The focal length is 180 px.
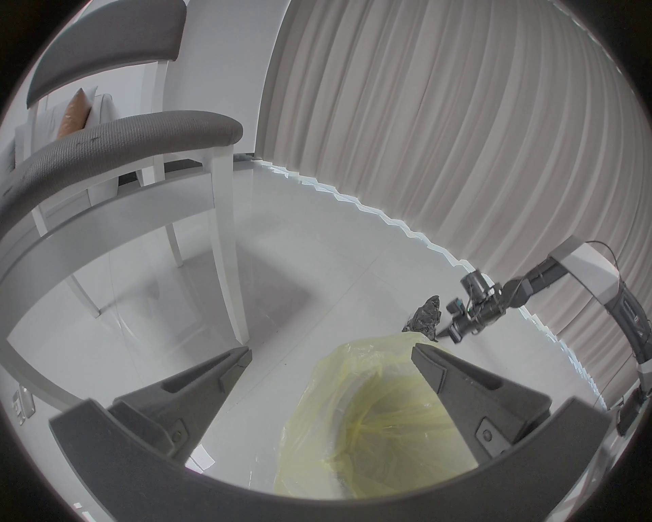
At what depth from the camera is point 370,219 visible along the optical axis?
121.6 centimetres

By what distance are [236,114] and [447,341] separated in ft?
7.623

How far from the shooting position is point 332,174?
1400mm

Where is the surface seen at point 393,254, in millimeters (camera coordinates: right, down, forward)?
(360, -48, 916)

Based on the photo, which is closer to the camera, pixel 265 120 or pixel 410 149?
pixel 410 149

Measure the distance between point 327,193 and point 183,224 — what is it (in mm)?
1092

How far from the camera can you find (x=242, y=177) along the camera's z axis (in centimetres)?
129.9

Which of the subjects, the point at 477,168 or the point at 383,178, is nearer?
the point at 477,168

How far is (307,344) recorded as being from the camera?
44.0 cm

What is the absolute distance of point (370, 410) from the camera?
0.288 metres

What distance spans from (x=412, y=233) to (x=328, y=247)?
755 mm

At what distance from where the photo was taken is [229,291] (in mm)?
264

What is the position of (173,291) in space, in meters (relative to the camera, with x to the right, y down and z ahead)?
(-0.467, 0.088, 0.429)

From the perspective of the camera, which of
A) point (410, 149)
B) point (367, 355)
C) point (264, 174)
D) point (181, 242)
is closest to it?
point (367, 355)

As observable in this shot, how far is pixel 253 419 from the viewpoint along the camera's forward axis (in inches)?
10.71

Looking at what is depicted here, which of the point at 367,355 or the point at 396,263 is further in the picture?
the point at 396,263

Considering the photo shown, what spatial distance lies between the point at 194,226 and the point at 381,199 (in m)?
1.220

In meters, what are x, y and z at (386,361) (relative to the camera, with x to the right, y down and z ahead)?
(0.076, 0.124, 0.197)

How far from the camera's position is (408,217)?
1.212 metres

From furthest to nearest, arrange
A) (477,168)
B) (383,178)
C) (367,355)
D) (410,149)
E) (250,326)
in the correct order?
(383,178) → (410,149) → (477,168) → (250,326) → (367,355)

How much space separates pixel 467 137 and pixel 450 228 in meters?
0.601

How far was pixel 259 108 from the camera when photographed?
4.645 feet

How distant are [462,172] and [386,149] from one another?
53.1cm
